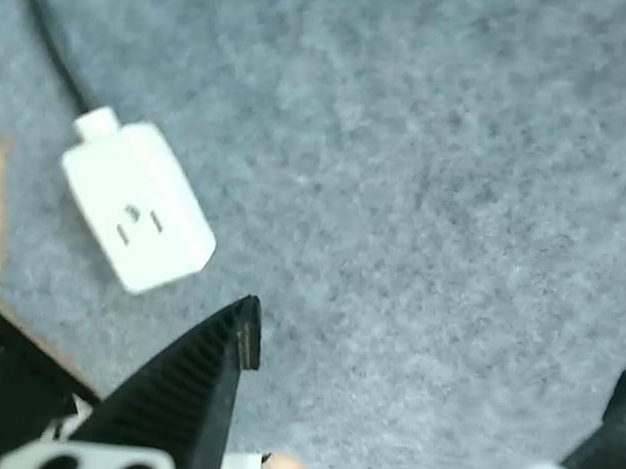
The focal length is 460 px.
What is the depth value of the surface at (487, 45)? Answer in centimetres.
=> roughly 15cm
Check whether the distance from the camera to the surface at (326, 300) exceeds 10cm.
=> yes
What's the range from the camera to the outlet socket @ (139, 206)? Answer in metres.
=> roughly 0.14m
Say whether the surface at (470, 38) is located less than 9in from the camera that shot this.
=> yes
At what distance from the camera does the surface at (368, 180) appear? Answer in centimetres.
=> roughly 16cm
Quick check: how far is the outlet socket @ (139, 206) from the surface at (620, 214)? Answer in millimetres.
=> roughly 168mm
